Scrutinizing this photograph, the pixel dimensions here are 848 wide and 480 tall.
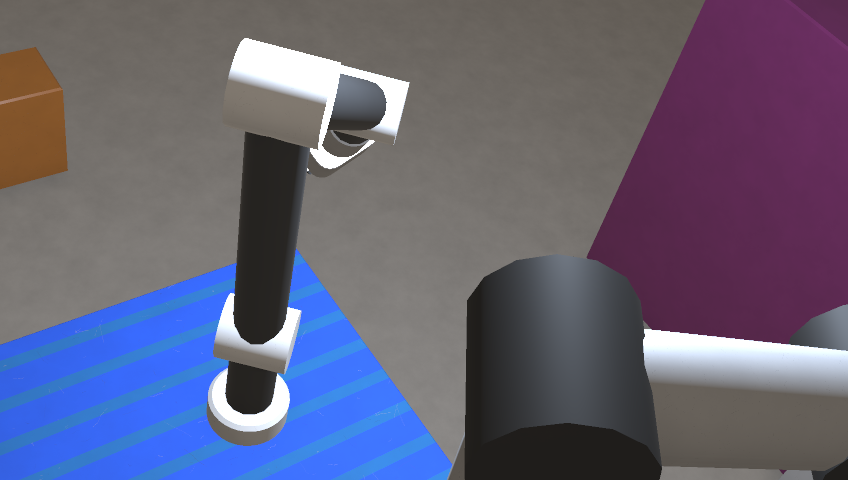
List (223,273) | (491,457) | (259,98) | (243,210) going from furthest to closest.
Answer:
(223,273)
(243,210)
(259,98)
(491,457)

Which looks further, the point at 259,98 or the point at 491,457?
the point at 259,98

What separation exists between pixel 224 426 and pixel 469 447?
58.5cm

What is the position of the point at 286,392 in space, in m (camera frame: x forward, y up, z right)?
(1.119, -0.159, -0.144)

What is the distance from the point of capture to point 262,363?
3.320 feet

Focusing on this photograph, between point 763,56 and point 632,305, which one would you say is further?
point 763,56

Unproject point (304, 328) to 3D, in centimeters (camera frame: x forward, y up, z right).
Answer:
(122.3, -10.1, -13.6)

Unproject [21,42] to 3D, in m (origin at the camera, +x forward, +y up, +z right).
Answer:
(2.546, 0.469, -0.956)

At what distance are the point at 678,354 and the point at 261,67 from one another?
0.342 metres

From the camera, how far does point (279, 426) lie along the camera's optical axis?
1.109 m

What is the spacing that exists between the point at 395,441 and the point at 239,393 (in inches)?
7.20

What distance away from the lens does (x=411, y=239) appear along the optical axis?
2363mm

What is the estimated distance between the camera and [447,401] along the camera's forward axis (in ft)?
6.853

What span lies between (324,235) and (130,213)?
0.410 meters

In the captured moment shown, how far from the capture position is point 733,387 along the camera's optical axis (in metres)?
0.608

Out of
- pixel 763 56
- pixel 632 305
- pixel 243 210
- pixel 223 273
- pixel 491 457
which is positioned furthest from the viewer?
pixel 763 56

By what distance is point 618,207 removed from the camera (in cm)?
228.5

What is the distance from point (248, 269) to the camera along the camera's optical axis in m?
0.909

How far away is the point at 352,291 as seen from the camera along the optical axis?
2.229 m

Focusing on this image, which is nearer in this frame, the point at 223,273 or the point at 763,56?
the point at 223,273

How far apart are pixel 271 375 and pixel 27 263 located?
1.234 meters

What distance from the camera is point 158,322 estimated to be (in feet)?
3.901

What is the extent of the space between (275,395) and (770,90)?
3.763 ft
